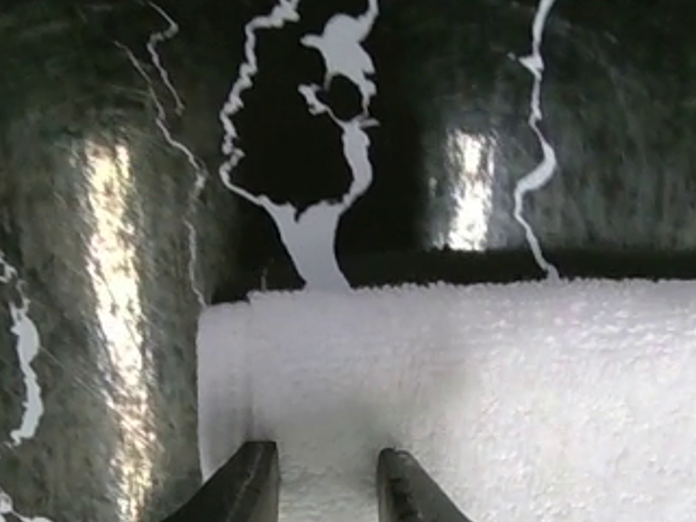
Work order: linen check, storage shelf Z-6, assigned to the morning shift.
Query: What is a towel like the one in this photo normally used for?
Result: Drying or wiping things
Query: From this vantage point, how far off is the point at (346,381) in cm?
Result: 14.5 cm
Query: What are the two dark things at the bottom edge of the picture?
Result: The gripper's fingers
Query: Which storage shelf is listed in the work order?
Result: Shelf Z-6
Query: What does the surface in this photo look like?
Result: It is a dark, shiny surface with irregular pale veins, like polished marble.
